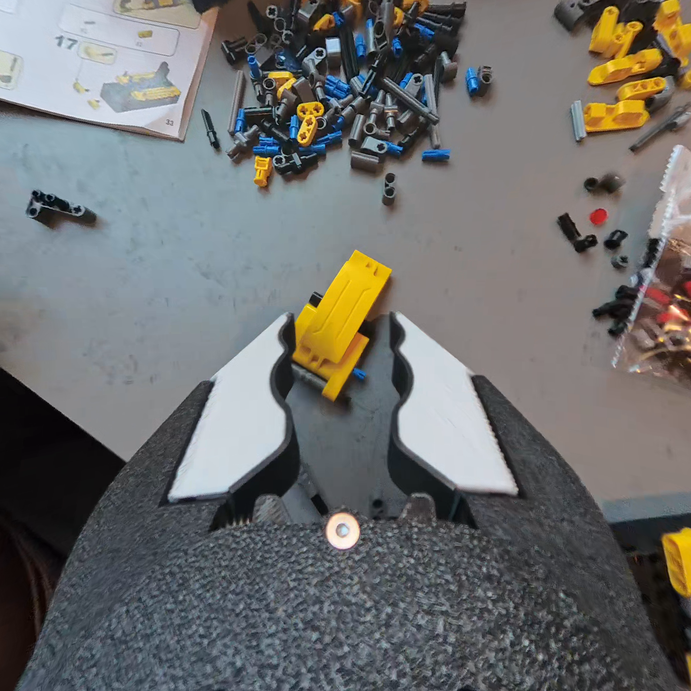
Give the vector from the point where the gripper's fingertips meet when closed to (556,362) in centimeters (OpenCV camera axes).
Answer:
(12.0, 2.3, 1.1)

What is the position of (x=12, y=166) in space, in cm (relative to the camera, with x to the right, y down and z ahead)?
(-19.8, -10.7, 17.3)

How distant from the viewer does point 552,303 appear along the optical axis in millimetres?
167

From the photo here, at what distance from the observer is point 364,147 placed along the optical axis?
167 millimetres

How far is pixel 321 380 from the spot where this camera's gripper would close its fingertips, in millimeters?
36

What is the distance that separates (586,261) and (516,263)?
41mm

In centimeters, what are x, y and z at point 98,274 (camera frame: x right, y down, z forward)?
(-14.3, -4.1, 16.8)

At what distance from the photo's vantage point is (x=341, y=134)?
17.0 cm

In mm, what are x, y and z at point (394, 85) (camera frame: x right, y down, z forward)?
(28, -151, 168)

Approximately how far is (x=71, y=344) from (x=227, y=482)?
0.167 meters

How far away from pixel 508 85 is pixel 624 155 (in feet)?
0.269

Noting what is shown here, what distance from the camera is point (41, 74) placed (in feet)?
0.566

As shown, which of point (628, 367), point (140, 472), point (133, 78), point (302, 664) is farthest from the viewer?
point (133, 78)

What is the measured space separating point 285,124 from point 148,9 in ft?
0.382

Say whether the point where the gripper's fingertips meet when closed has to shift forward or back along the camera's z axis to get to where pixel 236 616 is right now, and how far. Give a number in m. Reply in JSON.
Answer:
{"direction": "back", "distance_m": 0.111}

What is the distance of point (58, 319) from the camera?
0.165m

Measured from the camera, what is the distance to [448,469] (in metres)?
0.067

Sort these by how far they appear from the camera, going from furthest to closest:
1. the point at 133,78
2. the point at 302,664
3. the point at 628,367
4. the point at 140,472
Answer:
1. the point at 133,78
2. the point at 628,367
3. the point at 140,472
4. the point at 302,664

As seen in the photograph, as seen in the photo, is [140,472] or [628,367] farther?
[628,367]

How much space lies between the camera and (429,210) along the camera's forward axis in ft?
0.564

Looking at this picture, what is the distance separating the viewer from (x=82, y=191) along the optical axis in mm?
172

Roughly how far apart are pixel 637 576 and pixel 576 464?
4.8cm

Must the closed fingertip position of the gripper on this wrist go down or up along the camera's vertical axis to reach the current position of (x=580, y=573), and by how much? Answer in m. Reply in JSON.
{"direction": "down", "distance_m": 0.053}

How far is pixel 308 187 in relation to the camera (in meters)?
0.173

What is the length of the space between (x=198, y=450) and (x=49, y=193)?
0.208m

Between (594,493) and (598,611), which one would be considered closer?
(598,611)

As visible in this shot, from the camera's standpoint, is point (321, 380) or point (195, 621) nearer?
point (195, 621)
